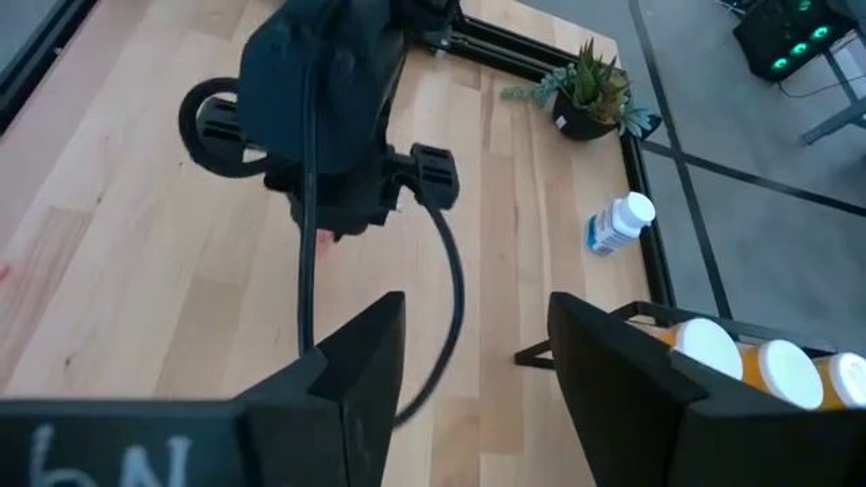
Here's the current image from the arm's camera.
**Question:** alignment move for the white cap at (x=705, y=342)? I need it in centimeters.
**Answer:** 16 cm to the right, then 10 cm down.

**Question:** What advance is still needed to bring the fingertips level with the white cap at (x=705, y=342)? I need it in centimeters.
**Answer:** Roughly 14 cm.

